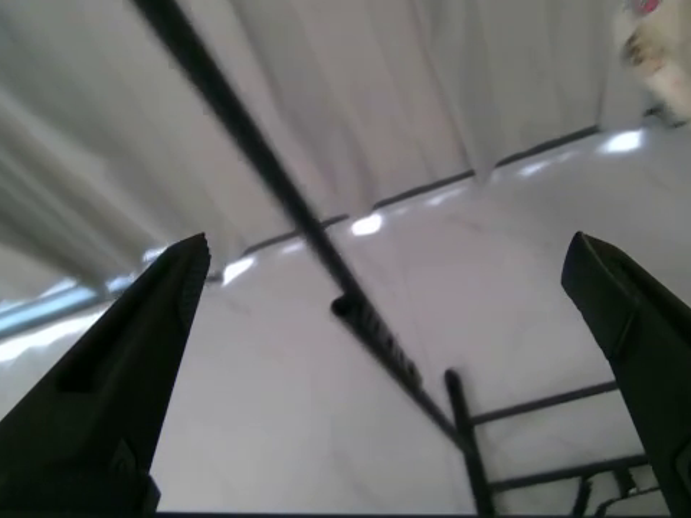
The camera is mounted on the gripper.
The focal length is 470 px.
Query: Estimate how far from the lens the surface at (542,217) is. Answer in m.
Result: 1.3 m
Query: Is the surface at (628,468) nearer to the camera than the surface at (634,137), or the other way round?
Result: The surface at (628,468)
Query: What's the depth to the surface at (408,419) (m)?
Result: 1.1 m
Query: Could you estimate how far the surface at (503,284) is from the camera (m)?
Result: 1.2 m
